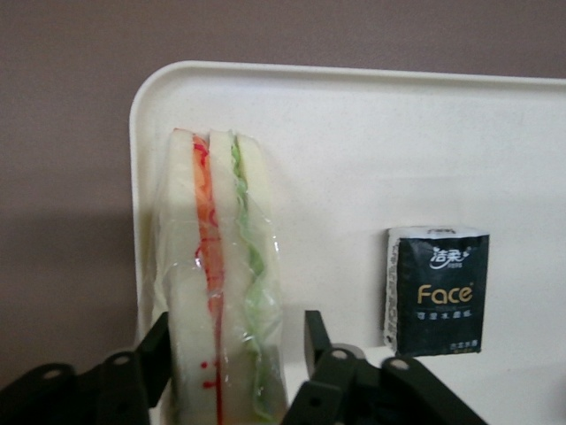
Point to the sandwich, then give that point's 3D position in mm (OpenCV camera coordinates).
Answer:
(219,274), at (-27, 23, 139)

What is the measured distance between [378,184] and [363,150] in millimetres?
23

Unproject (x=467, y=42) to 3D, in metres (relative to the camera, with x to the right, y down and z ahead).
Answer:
(0.112, -0.108, 0.210)

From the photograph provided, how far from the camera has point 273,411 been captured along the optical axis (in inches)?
5.18

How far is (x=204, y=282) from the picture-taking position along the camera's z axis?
5.39 inches

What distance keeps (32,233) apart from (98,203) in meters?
0.042

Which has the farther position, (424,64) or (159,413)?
(424,64)

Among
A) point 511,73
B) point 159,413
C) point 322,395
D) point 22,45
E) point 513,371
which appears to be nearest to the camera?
point 322,395

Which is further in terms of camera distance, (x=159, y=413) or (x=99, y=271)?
(x=99, y=271)

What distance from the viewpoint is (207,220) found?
14.7 centimetres

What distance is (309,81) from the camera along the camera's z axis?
0.664 feet

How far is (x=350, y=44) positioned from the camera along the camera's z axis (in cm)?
20.4

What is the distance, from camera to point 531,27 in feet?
0.699

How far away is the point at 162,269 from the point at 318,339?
7.0cm

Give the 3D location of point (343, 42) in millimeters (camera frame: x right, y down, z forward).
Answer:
(35, -104, 203)

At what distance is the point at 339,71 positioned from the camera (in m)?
0.196

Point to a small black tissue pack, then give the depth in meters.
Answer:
(435, 290), 0.194 meters

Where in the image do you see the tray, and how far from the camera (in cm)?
(370, 141), 20.9 cm

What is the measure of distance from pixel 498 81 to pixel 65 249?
28.0cm

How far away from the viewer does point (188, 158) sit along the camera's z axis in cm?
15.9
